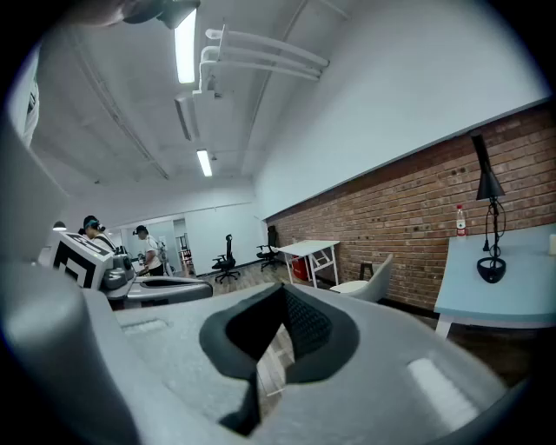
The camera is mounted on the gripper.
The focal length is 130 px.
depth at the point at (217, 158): 3.10 metres
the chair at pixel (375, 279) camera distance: 0.60 metres
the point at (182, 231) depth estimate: 3.87 metres
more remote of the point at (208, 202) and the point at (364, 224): The point at (208, 202)
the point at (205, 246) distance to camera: 3.76 metres
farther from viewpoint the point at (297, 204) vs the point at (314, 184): The point at (297, 204)
